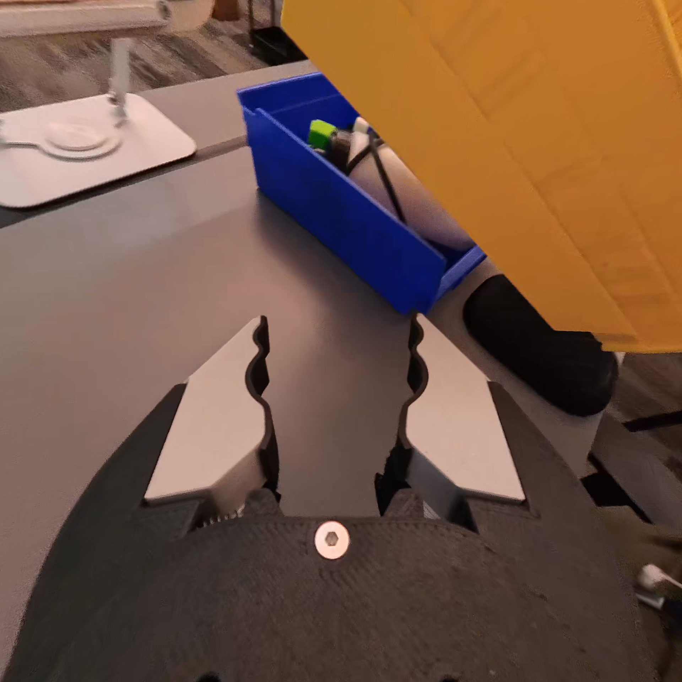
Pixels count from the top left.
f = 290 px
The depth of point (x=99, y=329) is 0.258 metres.
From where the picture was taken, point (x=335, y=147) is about 0.286 metres away.
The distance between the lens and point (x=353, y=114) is 0.417 metres.
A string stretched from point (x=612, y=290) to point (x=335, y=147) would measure 0.260 metres.
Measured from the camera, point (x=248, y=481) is 0.070 metres away.
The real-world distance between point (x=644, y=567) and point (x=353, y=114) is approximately 0.604 metres.
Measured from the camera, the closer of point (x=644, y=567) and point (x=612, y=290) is point (x=612, y=290).
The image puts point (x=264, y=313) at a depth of 0.299 metres.
